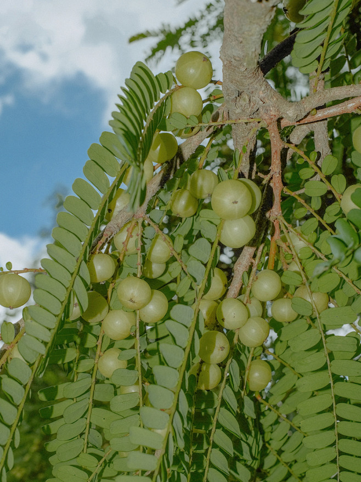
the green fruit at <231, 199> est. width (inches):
1.0
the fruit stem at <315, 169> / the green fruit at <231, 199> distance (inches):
3.2
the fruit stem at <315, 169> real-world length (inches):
2.1
